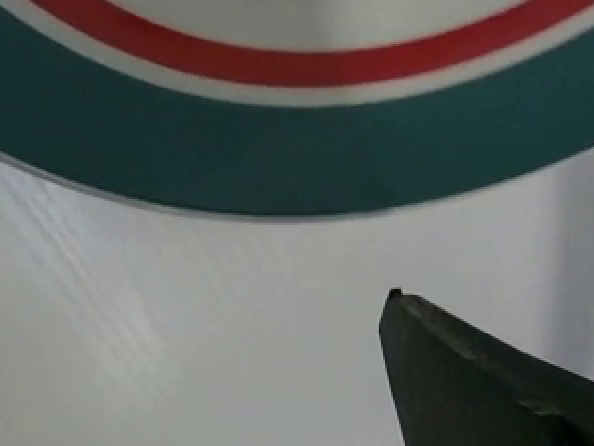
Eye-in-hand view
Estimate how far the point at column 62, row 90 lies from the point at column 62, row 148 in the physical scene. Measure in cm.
1.0 cm
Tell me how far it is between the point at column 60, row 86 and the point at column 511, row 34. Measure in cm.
8.1 cm
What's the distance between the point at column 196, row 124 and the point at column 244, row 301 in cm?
5.9 cm
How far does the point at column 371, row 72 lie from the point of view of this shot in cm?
14.4 cm
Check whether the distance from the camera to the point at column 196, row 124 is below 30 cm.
yes
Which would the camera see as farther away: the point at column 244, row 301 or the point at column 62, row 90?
the point at column 244, row 301
